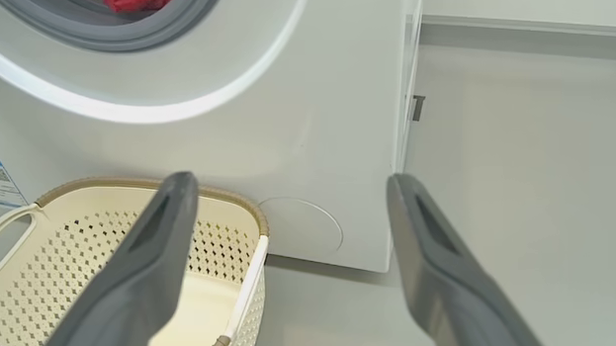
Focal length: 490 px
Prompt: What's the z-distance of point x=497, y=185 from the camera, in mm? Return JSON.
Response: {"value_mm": 741}

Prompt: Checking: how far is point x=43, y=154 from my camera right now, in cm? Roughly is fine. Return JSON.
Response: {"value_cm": 58}

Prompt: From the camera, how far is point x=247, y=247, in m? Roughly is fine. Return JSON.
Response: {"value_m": 0.55}

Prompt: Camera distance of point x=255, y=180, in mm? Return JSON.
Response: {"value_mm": 528}

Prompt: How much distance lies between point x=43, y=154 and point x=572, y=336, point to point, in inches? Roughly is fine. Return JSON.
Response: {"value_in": 26}

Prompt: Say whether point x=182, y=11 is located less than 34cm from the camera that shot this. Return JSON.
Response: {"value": false}

